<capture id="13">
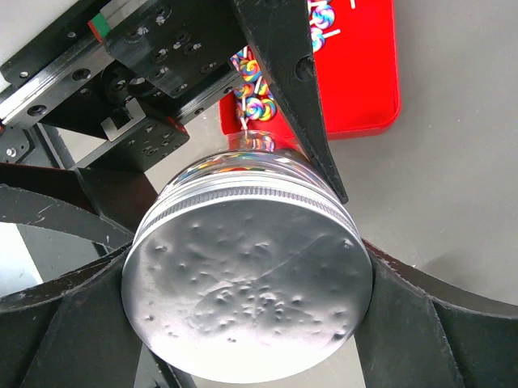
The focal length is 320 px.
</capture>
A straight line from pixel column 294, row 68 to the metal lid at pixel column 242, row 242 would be 65 mm long.
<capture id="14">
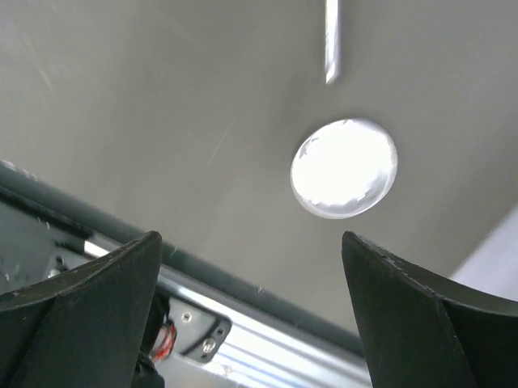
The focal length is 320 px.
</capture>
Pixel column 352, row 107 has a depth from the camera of 262 mm.
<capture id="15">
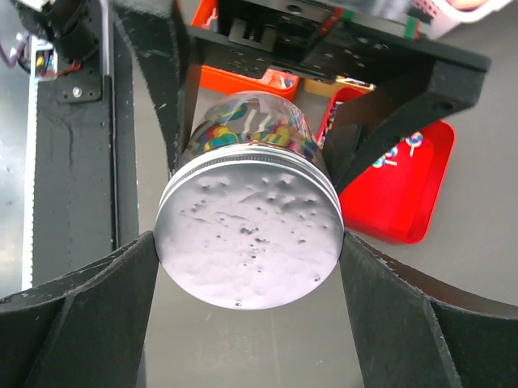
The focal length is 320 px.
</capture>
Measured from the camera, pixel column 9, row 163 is 486 mm away.
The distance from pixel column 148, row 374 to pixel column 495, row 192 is 587 mm.
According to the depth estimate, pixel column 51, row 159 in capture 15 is 487 mm from the camera.
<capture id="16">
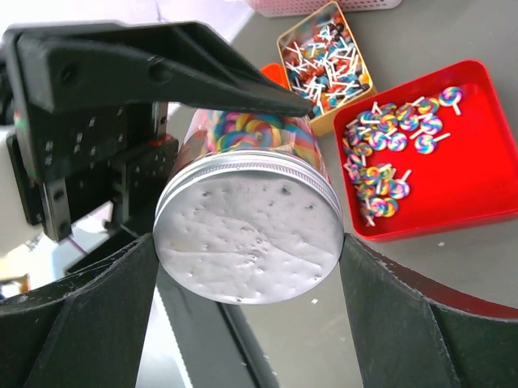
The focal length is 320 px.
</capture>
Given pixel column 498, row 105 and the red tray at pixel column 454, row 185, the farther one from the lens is the red tray at pixel column 454, row 185.
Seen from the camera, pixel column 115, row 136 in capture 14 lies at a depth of 276 mm.
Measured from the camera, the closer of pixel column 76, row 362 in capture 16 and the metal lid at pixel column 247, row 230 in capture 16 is pixel column 76, row 362 in capture 16.
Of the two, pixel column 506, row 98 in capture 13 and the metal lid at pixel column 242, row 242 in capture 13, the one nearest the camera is the metal lid at pixel column 242, row 242 in capture 13.
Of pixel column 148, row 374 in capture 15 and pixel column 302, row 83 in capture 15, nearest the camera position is pixel column 148, row 374 in capture 15.
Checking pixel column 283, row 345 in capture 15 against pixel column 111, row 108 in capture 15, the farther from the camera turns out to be pixel column 111, row 108 in capture 15.
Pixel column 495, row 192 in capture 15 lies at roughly 495 mm from the camera.
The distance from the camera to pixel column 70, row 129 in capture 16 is 129 mm.
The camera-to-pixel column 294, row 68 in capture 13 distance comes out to 113 mm.
